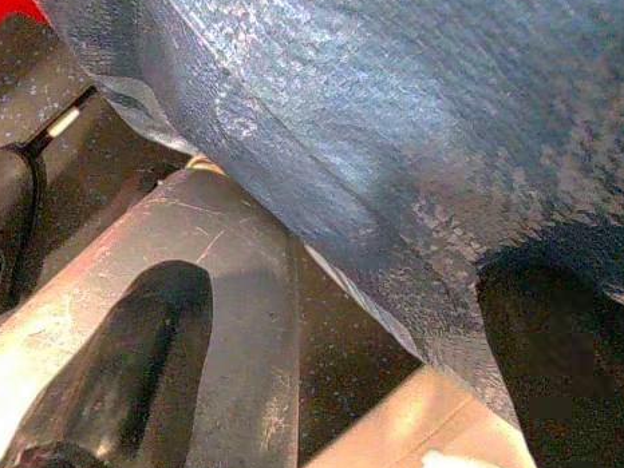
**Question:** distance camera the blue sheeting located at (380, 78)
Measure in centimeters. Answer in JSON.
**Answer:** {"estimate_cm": 8}

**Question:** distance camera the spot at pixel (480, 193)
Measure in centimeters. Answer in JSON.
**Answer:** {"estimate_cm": 9}

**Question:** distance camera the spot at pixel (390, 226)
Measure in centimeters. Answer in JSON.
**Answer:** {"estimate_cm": 11}

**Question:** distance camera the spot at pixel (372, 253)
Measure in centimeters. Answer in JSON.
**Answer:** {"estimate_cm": 13}

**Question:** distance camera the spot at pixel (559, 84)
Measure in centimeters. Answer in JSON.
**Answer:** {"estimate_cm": 6}

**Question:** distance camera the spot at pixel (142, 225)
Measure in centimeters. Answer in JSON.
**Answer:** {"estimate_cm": 16}

